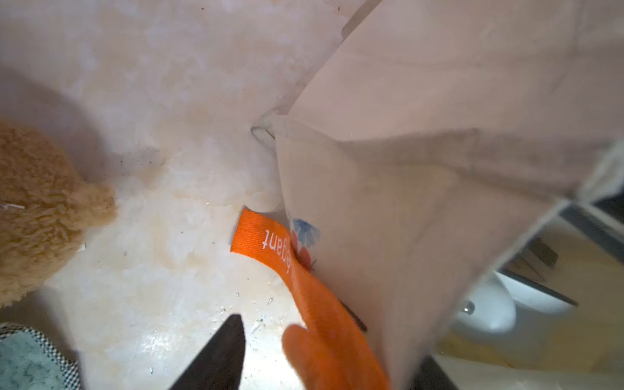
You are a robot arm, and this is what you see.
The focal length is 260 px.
Operator: what is distance of the point at (391, 333) to the camera
[m] Tell me briefly.
Robot: From where the picture was taken, the point at (391, 333) is about 0.087m away.
Operator: what is distance of the point at (146, 263) to the camera
[m] Tell me briefly.
Robot: From where the picture was taken, the point at (146, 263) is about 0.229m away.
Operator: what is distance of the point at (392, 314) to the camera
[m] Tell me briefly.
Robot: From where the picture was taken, the point at (392, 314) is about 0.090m away.
Operator: what is distance of the point at (112, 174) to the camera
[m] Tell me briefly.
Robot: From where the picture was taken, the point at (112, 174) is about 0.225m away.
Operator: what is distance of the point at (14, 4) to the camera
[m] Tell me briefly.
Robot: From where the picture was taken, the point at (14, 4) is about 0.214m away.
